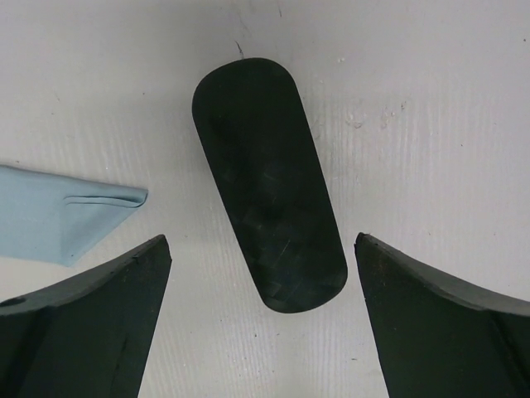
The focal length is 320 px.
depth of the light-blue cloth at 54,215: 22 centimetres
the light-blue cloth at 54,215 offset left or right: left 14 centimetres
